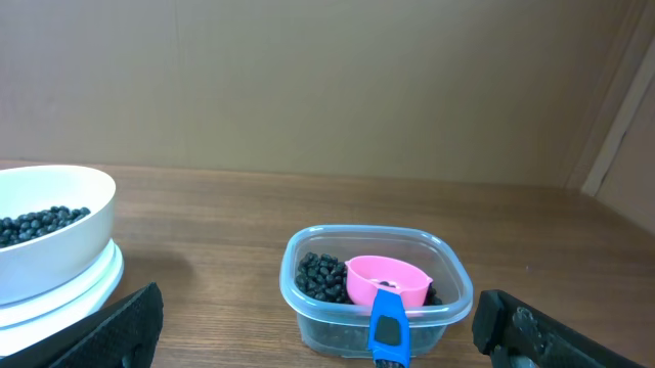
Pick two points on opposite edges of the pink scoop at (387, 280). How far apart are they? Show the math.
Real span ≈ 7.4 cm
Edges: (347, 279), (429, 283)
Span in the image = √((429 − 347)² + (283 − 279)²) = 82 px
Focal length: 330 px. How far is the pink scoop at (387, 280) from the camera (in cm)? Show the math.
Distance from the camera = focal length × real span ÷ span in the image = 330 × 7.4 ÷ 82 = 29.8 cm
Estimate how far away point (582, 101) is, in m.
0.586
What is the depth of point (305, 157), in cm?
62.5
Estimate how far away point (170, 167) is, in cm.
62.2
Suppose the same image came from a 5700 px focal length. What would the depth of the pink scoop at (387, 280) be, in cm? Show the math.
Distance from the camera = focal length × real span ÷ span in the image = 5700 × 7.4 ÷ 82 = 514.4 cm
